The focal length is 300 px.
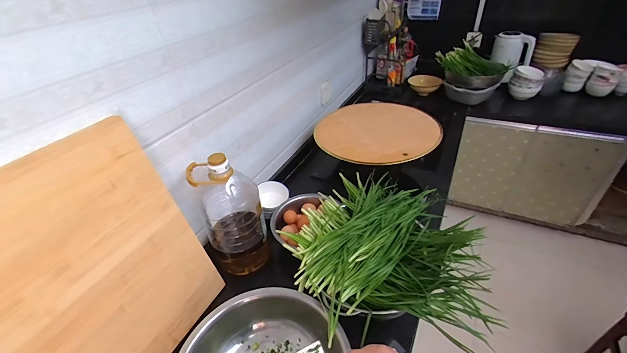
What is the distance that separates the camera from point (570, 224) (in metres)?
1.757

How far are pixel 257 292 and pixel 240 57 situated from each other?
0.628 metres

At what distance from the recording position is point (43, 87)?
46.5 centimetres

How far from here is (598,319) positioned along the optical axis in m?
1.351

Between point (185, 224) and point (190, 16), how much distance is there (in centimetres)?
47.3

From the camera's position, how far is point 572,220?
1729 millimetres

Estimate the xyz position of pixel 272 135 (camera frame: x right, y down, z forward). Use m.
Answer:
(-0.149, -0.149, 1.092)

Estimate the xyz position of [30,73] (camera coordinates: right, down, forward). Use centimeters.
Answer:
(-42.1, -15.3, 44.6)

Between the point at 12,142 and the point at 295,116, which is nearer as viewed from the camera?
the point at 12,142

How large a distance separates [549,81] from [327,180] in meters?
1.278

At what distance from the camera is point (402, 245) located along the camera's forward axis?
2.359ft

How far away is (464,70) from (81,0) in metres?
1.636

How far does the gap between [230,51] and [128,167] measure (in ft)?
1.354

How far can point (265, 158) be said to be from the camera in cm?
106.1

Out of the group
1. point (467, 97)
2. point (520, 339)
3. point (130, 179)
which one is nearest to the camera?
point (130, 179)

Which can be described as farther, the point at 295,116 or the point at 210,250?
the point at 295,116

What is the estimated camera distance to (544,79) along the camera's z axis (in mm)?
1497

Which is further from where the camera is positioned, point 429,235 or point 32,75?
point 429,235

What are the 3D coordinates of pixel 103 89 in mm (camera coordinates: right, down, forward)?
(-382, -158, 546)

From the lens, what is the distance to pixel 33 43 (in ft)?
1.450

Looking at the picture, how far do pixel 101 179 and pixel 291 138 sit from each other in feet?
2.433

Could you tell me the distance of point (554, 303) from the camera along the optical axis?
1.435 m

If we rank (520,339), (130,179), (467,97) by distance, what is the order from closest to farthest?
1. (130,179)
2. (520,339)
3. (467,97)
